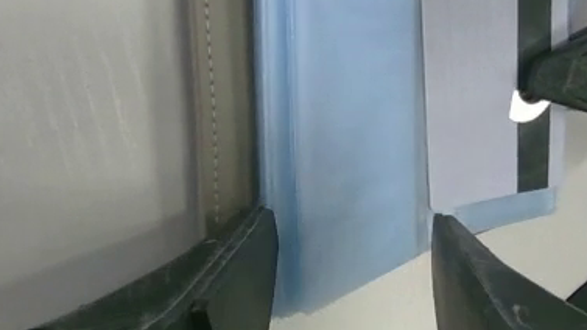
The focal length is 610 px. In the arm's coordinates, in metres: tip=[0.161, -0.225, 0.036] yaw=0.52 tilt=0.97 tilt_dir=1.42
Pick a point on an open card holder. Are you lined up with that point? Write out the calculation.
Open card holder: at (332, 117)
Spot straight below the gripper: (297, 200)
Offset right in the image ≈ 0.012 m
Offset up in the image ≈ 0.022 m
Image right, in the arm's axes = (cos(yaw), sin(yaw)) = (cos(0.52), sin(0.52)) = (0.868, 0.497)
Image up, in the arm's axes = (-sin(yaw), cos(yaw)) = (-0.497, 0.868)
Move = offset right · image right + offset up · image up = 0.012 · (0.868, 0.497) + 0.022 · (-0.497, 0.868) = (-0.001, 0.025) m
New position = tip + move = (0.161, -0.225) + (-0.001, 0.025) = (0.160, -0.200) m
Distance to move = √((-0.001)² + 0.025²) = 0.025 m
Lined up (within 0.02 m)? 0.025 ≥ 0.02, so no
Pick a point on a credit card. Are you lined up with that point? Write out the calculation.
Credit card: at (489, 78)
Spot straight below the gripper: (297, 200)
Offset right in the image ≈ 0.073 m
Offset up in the image ≈ 0.031 m
Image right, in the arm's axes = (cos(yaw), sin(yaw)) = (cos(0.52), sin(0.52)) = (0.868, 0.497)
Image up, in the arm's axes = (-sin(yaw), cos(yaw)) = (-0.497, 0.868)
Move = offset right · image right + offset up · image up = 0.073 · (0.868, 0.497) + 0.031 · (-0.497, 0.868) = (0.048, 0.063) m
New position = tip + move = (0.161, -0.225) + (0.048, 0.063) = (0.209, -0.162) m
Distance to move = √(0.048² + 0.063²) = 0.079 m
Lined up (within 0.02 m)? 0.079 ≥ 0.02, so no
